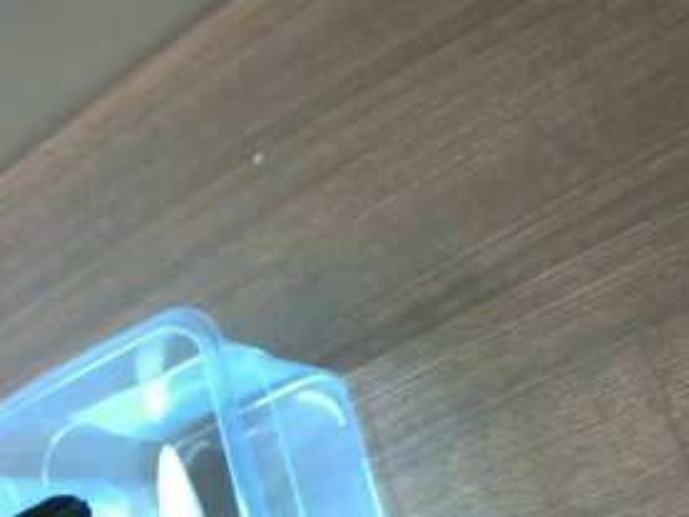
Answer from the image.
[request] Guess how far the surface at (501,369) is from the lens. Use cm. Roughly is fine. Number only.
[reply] 33
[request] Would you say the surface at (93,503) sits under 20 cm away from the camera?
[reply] Nope.
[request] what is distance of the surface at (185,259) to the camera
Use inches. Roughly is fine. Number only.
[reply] 18
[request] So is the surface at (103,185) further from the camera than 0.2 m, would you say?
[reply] Yep.
